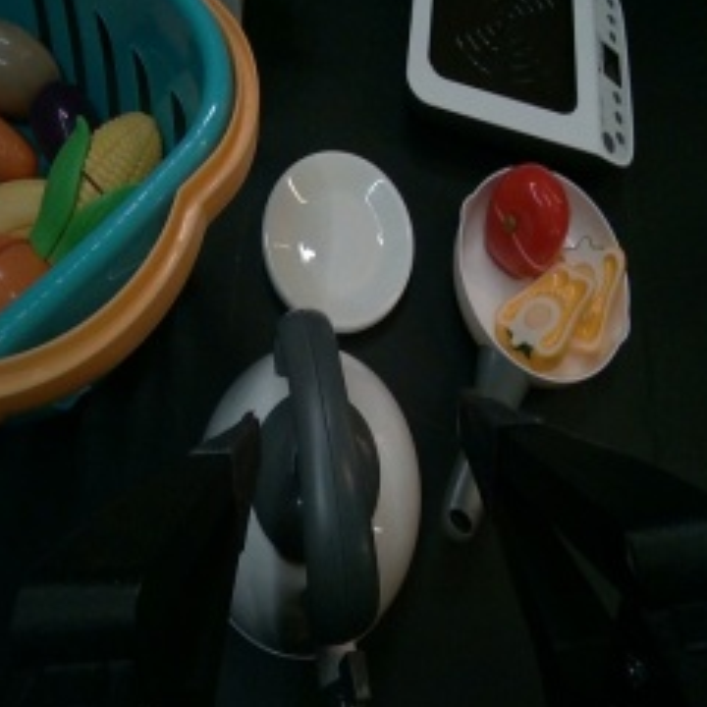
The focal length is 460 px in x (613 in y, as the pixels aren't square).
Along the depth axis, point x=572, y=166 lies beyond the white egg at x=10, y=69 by 83 mm.
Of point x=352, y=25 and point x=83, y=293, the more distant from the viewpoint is point x=352, y=25.
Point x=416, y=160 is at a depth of 344 mm.
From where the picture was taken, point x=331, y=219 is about 310 mm away.
